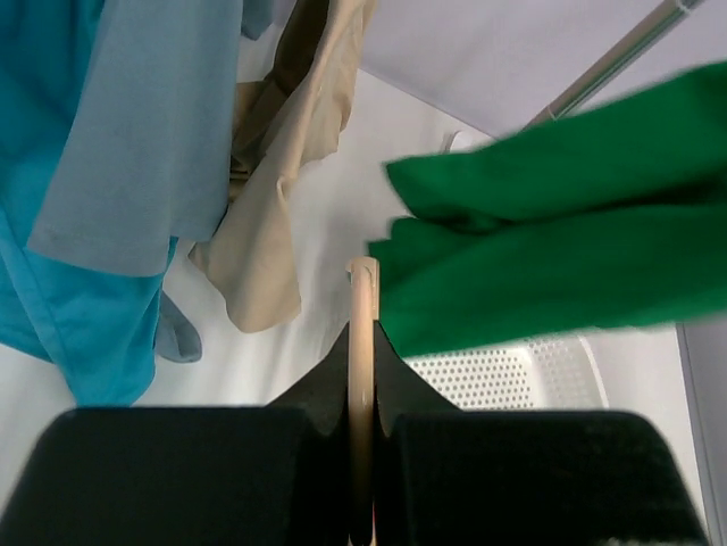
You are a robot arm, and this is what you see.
### Which of pixel [301, 294] and pixel [49, 408] is the camera farther from?
pixel [301, 294]

### Please estimate how far the basket at [511, 381] lies from pixel [354, 160]. Don't guess: give skip if it isn't shown.
around 38.1 cm

